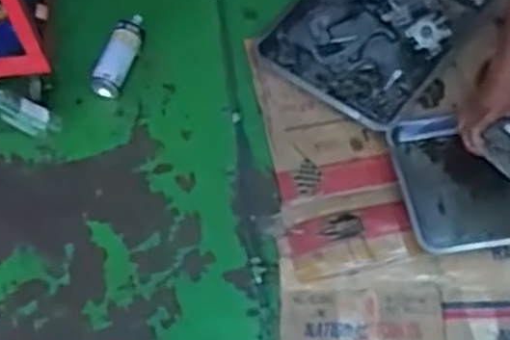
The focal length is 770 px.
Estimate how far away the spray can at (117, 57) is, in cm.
159.4
